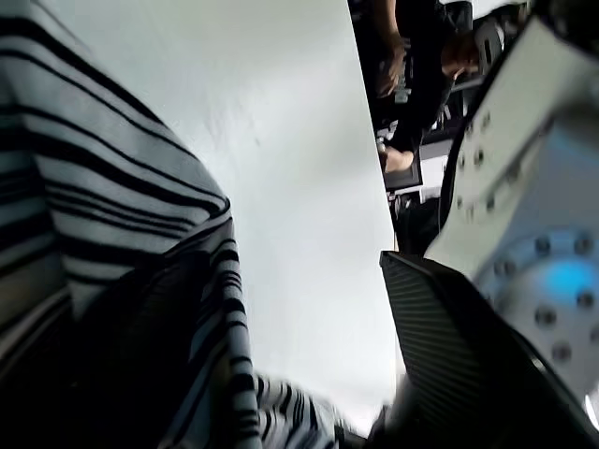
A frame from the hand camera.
Operator: In three-dimensional space, how far apart are the spot at pixel (105, 140) and the spot at pixel (128, 92)? I need it in cm.
Robot: 1.8 cm
Operator: For the spot at pixel (217, 208) and the spot at pixel (177, 264), how much farther from the camera is the first? I need it in cm.
Robot: 3.2 cm
Operator: Range to the spot at pixel (130, 92)? I need it in cm.
Robot: 8.4 cm
Operator: Report the depth value at the spot at pixel (128, 92). I need it in cm.
Robot: 8.5 cm
Operator: If I'm looking through this camera, how far away is the spot at pixel (577, 230)? I need it in cm.
Robot: 8.8 cm
Operator: how far between the spot at pixel (217, 208) and the spot at pixel (177, 264)
I need it in cm.
Robot: 3.8 cm
